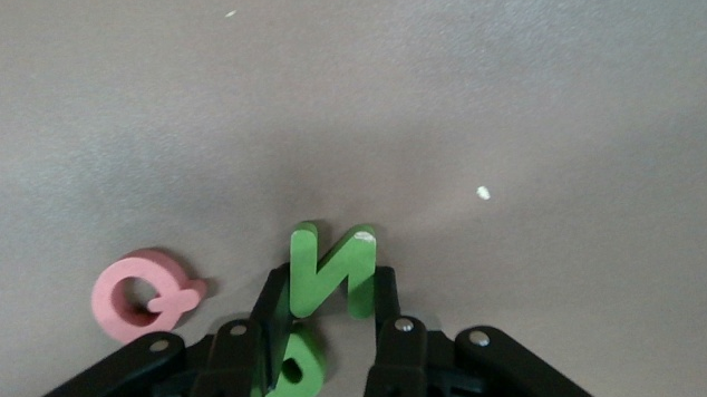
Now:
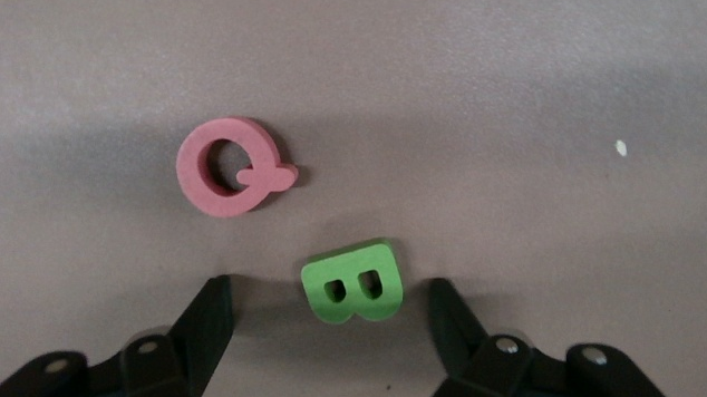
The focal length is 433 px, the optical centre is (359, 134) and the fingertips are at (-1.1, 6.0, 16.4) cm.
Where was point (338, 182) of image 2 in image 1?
[245, 284]
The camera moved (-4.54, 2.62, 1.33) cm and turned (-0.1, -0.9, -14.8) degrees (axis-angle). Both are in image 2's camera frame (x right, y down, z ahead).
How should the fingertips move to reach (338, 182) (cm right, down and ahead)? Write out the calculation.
Match in image 1: (245, 284)
Lens distortion: small
Without the rotation = (245, 284) rotated by (0.1, 0.9, 14.8) degrees = (218, 249)
Shift in x = 218 − 338 = -120 px
Pixels from centre = 218 − 359 = -141 px
Depth = (focal length × move right − pixels from centre × move ahead) ÷ shift = (433 × (-4.54) − (-141) × 1.33) ÷ (-120) = (-1965.82 − (-187.53)) ÷ (-120) = -1778.29 ÷ (-120) = 14.8 cm
Right of the camera = (x − centre x) × depth ÷ focal length = (338 − 359) × 14.8 ÷ 433 = -0.7 cm
Down from the camera = (y − centre y) × depth ÷ focal length = (182 − 134) × 14.8 ÷ 433 = 1.6 cm
From the fingertips = (right, down, depth) − fingertips = (-0.7, 1.6, 14.8) − (-1.1, 6.0, 16.4) = (0.4, -4.4, -1.6) cm
Between the fingers? no
